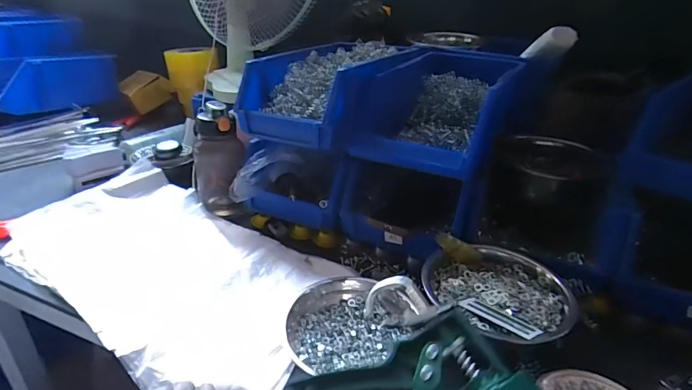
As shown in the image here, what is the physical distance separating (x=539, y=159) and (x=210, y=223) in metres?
0.625

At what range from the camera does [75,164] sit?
83.9 centimetres

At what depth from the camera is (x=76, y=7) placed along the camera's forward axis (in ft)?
5.876

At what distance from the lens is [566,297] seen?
516 mm

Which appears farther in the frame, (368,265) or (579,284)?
(368,265)

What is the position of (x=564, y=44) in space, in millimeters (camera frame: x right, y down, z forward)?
(400, -274, 733)

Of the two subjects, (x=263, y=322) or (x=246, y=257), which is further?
(x=246, y=257)

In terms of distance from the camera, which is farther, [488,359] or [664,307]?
[664,307]

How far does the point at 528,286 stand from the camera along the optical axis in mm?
535

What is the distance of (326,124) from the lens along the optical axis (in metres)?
0.610

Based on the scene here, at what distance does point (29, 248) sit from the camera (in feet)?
2.163

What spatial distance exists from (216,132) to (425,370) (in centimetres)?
56.7

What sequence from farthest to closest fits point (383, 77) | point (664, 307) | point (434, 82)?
point (434, 82), point (383, 77), point (664, 307)

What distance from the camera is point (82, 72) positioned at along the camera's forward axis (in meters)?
1.207

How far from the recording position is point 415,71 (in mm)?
784

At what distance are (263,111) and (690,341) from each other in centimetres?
70.9

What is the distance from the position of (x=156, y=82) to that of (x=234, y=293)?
902 mm

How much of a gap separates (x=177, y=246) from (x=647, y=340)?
730 millimetres

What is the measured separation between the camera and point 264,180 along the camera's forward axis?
0.753 meters

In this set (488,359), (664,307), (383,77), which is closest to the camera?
(488,359)

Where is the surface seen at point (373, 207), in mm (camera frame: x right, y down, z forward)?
(51, 23, 748)

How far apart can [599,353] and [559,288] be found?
10.7cm

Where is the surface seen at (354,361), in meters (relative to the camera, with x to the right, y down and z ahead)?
(0.010, 0.194, 0.466)
